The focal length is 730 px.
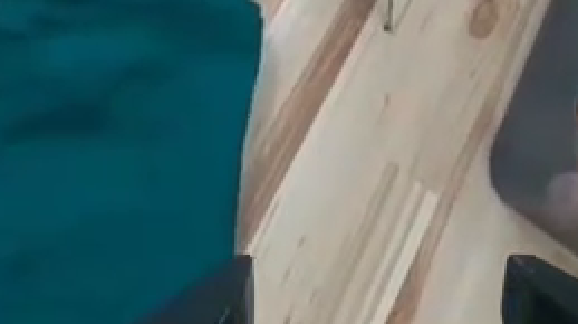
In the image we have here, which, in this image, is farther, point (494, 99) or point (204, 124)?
point (494, 99)

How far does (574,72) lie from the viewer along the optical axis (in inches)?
15.00

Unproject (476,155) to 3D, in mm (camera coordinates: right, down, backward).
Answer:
(108, -4, -411)

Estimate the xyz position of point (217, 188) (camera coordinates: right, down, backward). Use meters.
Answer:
(-0.031, 0.012, -0.326)

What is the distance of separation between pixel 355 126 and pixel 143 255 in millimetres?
129

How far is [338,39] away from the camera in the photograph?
371 millimetres

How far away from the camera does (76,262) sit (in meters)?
0.295

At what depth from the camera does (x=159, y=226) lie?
313 mm

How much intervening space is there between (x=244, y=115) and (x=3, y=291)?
0.411 ft

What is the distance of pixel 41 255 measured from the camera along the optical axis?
28.9 centimetres

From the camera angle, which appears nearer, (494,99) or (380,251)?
(380,251)

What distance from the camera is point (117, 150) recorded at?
307 mm

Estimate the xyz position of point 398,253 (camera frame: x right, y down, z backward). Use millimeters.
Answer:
(59, 48, -381)

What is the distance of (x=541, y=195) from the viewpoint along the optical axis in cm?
38.8

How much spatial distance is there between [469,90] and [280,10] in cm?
12.6

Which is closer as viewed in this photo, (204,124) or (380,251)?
(204,124)

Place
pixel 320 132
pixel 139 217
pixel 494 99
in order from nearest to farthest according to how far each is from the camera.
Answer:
1. pixel 139 217
2. pixel 320 132
3. pixel 494 99

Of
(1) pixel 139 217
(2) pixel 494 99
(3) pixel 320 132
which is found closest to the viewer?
(1) pixel 139 217

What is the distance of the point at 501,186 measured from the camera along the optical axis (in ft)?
1.346

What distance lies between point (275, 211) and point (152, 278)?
0.227ft

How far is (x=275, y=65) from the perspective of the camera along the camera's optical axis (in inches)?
13.92

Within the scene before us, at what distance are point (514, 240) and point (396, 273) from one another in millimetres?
87

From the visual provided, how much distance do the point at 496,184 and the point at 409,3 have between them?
11.5 cm
